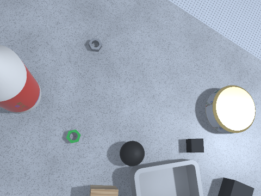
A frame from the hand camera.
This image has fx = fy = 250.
Operator: Using depth, how far is the tray at pixel (166, 187) from the spot at (10, 129)?
Robot: 0.262 m
Operator: Using depth, how far is the spot at (78, 110) from the spot at (167, 177)?
Robot: 0.185 m
Operator: Using depth, how far is the nut at pixel (70, 133) from the ball at pixel (132, 153)?
Robot: 0.102 m
Operator: Using depth, how far is the spot at (226, 18) from the spot at (55, 141)?
Robot: 1.447 m
